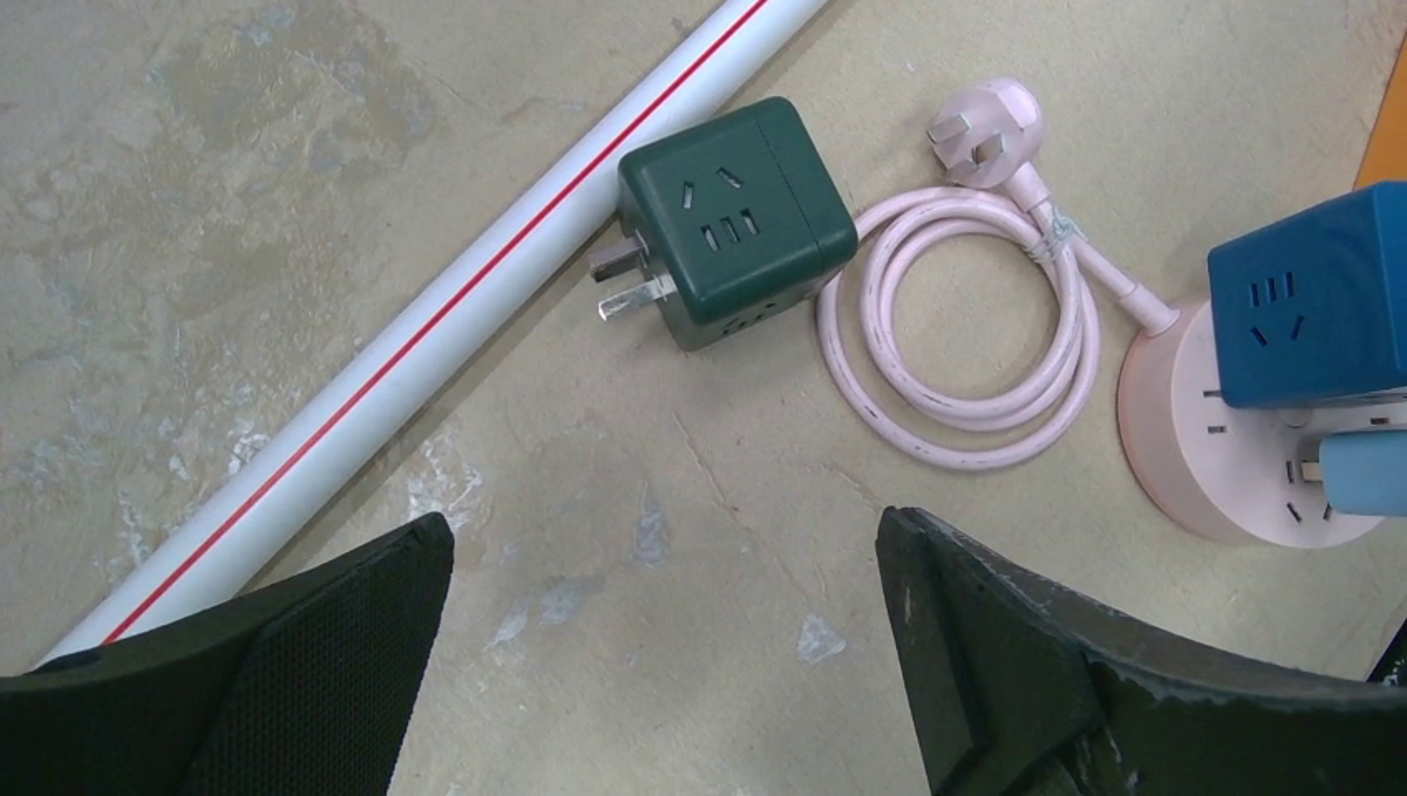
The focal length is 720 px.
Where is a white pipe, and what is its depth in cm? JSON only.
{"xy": [198, 571], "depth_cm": 20.6}
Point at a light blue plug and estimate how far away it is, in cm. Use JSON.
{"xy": [1361, 455], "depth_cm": 21.9}
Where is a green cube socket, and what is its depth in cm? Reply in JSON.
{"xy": [735, 216], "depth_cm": 20.6}
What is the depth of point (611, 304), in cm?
22.6
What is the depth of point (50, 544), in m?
0.226
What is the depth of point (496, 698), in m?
0.237
